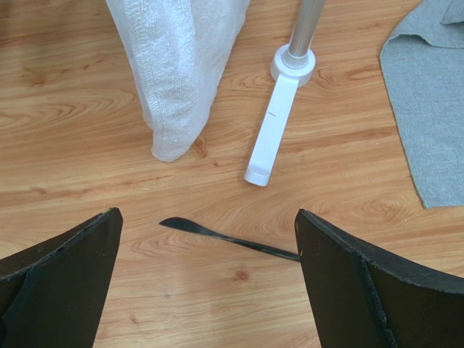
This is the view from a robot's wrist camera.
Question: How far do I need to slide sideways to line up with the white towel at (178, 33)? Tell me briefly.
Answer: Best guess: 2.3 centimetres to the left.

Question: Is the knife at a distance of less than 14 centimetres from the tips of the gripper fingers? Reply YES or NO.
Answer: NO

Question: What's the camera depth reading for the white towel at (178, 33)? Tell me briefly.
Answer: Roughly 22.8 centimetres from the viewpoint.

